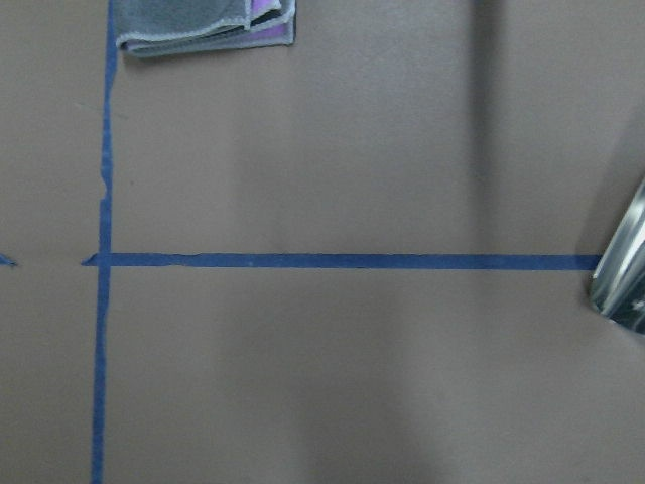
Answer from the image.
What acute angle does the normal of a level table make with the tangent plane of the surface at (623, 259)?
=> Approx. 77 degrees
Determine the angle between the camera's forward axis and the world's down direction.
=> Approx. 9 degrees
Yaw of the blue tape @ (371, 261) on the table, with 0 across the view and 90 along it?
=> Approx. 0 degrees
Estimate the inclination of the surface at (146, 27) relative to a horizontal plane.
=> Approx. 10 degrees
